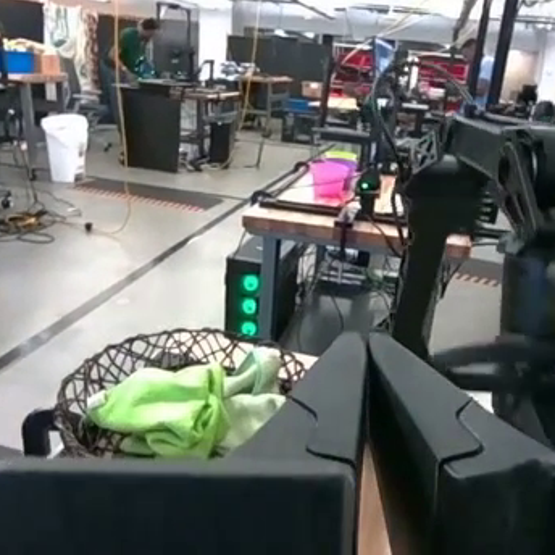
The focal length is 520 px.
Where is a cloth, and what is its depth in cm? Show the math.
Location: (191, 410)
Edge pixels: (101, 426), (280, 394)
Size in pixels = √((280 - 101)² + (426 - 394)²) = 182 px
True size ≈ 21.6 cm
Depth = focal length · true size / size in pixels = 520 · 21.6 / 182 = 61.7 cm
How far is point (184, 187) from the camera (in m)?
5.363
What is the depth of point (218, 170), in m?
6.026
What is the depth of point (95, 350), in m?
2.493
